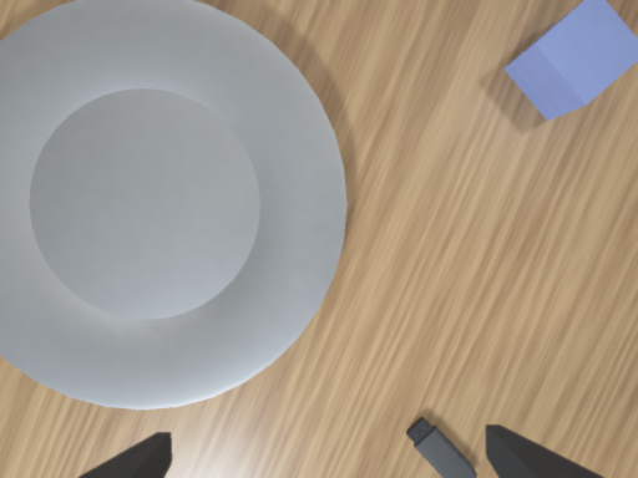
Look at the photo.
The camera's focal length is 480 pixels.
- end effector aim correction toward the plug: 67mm to the right / 75mm down.
- sideways alignment to the plate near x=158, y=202: 96mm to the left.
- pre-approach end effector alignment for the cube: 123mm to the right / 139mm up.
